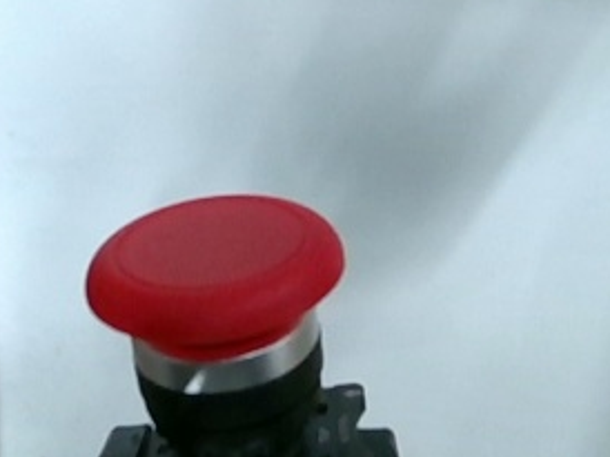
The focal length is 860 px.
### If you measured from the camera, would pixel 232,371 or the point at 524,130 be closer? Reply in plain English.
Of the two, pixel 232,371 and the point at 524,130, the one nearest the camera is pixel 232,371.

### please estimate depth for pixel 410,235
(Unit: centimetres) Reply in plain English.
Pixel 410,235 lies at roughly 22.3 cm from the camera.

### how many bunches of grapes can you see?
none

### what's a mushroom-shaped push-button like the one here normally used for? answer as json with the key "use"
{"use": "pressing to trigger or stop a machine"}

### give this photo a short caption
round-topped device against a pale background

